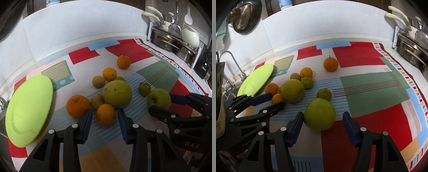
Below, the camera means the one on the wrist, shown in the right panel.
> Determine whether the green apple at x=320, y=114 is wider than 2.3 cm. (Y/N)
Y
